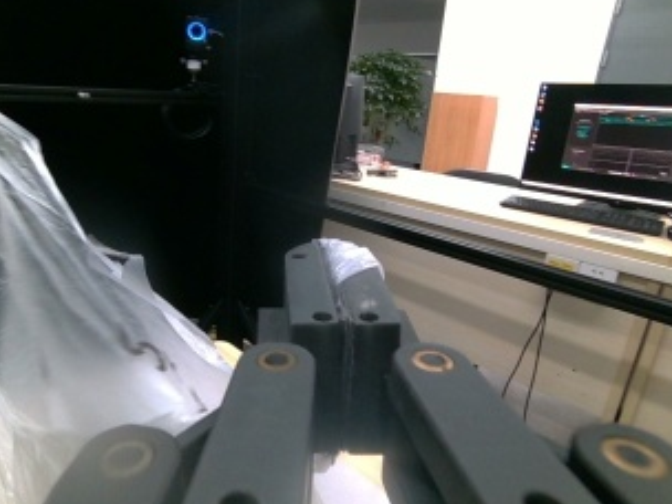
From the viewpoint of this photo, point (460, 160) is 4.826 m away.
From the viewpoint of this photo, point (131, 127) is 1.402 m away.
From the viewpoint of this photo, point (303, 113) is 1.469 m away.
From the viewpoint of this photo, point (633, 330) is 1.371 m away.
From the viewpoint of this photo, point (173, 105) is 1.451 m away.
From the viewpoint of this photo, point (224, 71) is 1.481 m away.
